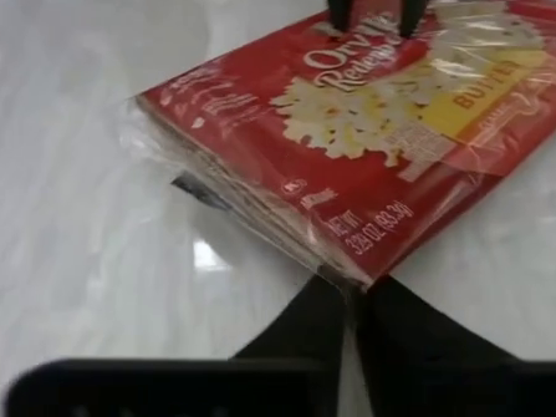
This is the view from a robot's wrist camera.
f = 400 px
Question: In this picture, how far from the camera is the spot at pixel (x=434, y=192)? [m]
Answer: Its depth is about 0.096 m.

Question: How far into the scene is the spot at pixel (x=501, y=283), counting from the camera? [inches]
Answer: The depth is 4.0 in.

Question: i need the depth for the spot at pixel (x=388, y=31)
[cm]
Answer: Its depth is about 14.5 cm.

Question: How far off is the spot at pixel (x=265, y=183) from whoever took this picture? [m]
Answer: About 0.099 m from the camera.

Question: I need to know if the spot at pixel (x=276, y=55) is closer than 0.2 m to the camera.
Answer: Yep.

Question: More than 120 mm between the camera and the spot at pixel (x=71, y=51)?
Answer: Yep.

